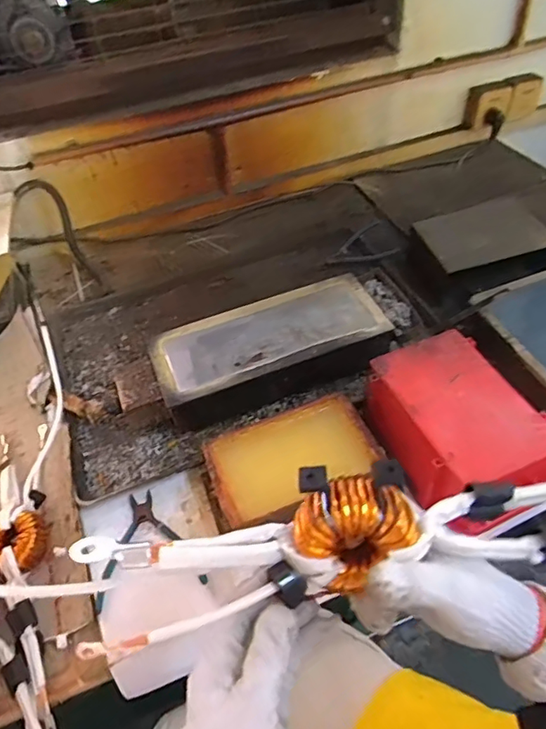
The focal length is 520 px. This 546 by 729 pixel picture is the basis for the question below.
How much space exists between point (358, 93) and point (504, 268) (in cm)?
53.1

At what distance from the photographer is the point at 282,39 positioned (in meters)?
1.01

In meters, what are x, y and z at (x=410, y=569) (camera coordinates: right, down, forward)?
(0.082, 0.122, 0.314)

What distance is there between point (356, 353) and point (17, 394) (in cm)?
53.3

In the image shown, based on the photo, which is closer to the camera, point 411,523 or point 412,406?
point 411,523

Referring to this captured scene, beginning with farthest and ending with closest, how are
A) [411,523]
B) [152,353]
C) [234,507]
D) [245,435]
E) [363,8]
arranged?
[363,8]
[152,353]
[245,435]
[234,507]
[411,523]

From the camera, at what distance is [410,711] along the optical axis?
53.9cm

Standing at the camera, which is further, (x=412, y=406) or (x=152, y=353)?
(x=152, y=353)

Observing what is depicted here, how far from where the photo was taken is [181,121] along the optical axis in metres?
1.04

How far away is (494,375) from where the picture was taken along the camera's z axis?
2.118ft

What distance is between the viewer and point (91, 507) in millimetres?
683

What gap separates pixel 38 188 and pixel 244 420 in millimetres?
669

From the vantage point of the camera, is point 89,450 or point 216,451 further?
point 89,450

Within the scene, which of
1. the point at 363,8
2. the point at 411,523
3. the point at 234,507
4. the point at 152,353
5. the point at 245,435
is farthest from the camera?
the point at 363,8

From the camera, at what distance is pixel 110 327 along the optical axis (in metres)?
0.92

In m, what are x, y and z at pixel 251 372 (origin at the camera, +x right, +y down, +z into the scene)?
(-0.029, 0.011, 0.723)

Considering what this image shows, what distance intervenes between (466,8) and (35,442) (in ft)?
3.86

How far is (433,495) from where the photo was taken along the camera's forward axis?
0.61 meters

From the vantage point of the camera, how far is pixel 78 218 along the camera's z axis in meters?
1.08

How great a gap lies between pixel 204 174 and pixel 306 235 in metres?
0.28

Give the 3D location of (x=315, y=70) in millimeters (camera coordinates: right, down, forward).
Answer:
(90, -613, 1068)

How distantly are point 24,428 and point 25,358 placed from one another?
0.11 metres

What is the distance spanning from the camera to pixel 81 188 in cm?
104.2
